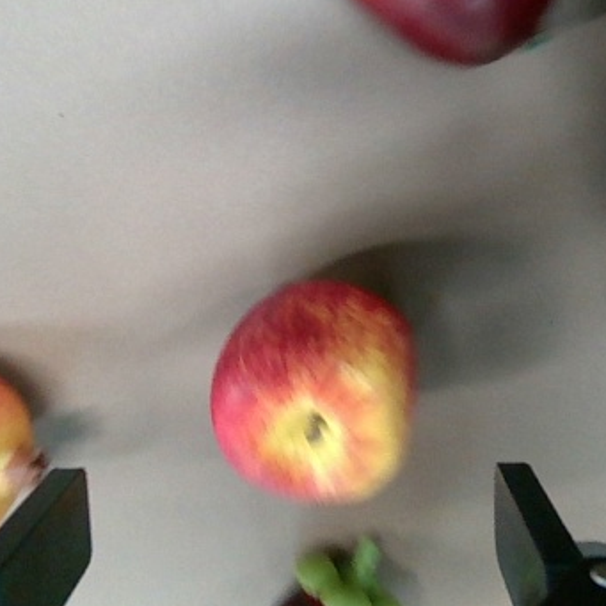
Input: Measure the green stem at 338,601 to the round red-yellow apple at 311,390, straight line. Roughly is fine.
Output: My estimate is 5 inches.
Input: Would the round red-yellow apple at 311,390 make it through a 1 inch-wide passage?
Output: no
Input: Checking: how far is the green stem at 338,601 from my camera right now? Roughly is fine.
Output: It's about 12 inches away.
